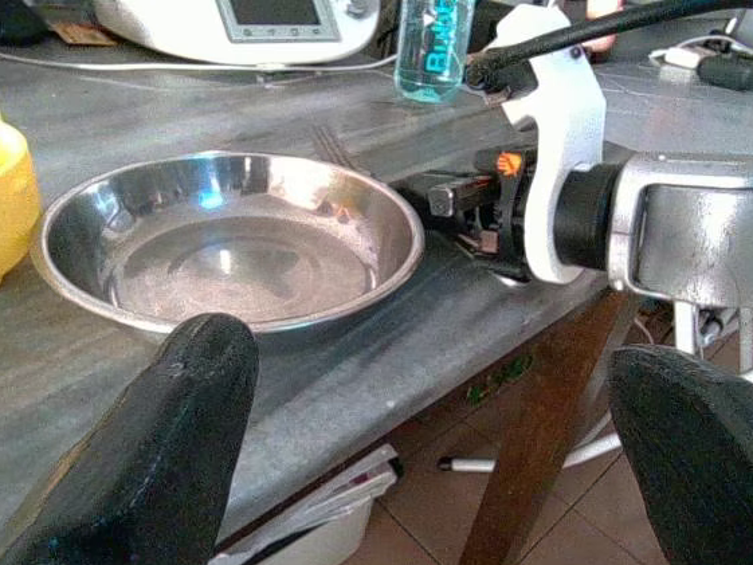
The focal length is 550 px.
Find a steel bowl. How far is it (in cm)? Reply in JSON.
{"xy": [232, 247], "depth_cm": 26.8}
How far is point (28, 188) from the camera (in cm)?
20.6
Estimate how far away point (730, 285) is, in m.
0.206
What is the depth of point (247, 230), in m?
0.280
